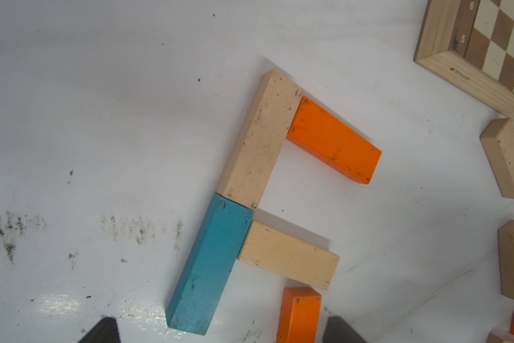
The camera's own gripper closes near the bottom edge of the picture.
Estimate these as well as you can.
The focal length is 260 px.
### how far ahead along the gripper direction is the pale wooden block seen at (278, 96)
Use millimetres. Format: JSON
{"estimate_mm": 125}

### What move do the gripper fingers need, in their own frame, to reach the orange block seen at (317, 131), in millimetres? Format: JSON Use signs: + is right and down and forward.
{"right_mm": 71, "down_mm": -34, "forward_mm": 129}

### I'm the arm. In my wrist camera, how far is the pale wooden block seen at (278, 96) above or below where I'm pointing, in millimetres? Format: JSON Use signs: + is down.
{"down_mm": -58}

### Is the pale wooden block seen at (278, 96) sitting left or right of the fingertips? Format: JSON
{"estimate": "right"}

